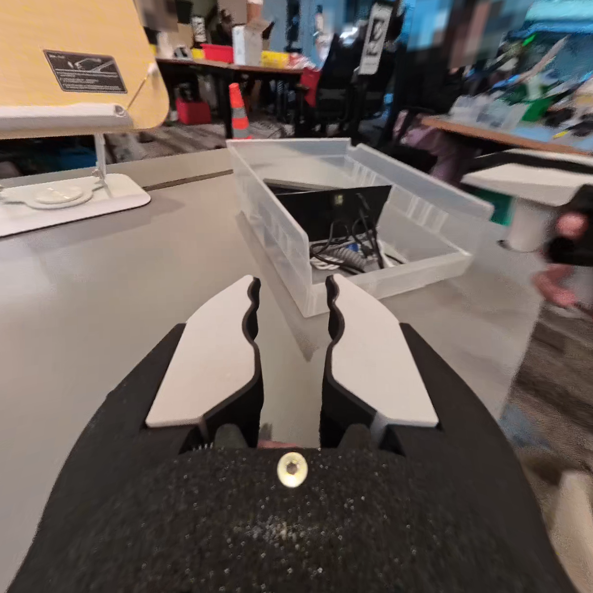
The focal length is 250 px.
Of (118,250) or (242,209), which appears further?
(242,209)

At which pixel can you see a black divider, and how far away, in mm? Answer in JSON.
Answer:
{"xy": [330, 208], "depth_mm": 325}

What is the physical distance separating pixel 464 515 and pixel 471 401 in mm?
30

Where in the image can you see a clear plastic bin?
(279, 231)

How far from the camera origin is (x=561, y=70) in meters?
4.208

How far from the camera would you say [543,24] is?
4.126 meters

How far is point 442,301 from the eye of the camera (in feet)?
0.972

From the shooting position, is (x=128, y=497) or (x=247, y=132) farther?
(x=247, y=132)

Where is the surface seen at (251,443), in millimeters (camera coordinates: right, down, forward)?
(-31, 102, 172)

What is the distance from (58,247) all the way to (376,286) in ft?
1.280

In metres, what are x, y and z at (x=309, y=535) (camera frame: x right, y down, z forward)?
(0.002, 0.040, 0.041)

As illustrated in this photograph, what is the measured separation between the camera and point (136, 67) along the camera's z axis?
331mm

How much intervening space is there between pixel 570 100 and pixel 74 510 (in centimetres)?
306.3

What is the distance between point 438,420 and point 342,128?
14.293 feet

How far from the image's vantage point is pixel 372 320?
94 mm

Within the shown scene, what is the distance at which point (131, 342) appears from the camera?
0.734ft

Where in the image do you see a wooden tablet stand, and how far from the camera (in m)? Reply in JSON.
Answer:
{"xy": [64, 64], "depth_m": 0.289}

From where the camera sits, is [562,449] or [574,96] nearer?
[562,449]

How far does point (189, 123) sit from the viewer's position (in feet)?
12.150

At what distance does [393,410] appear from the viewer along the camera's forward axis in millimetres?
63
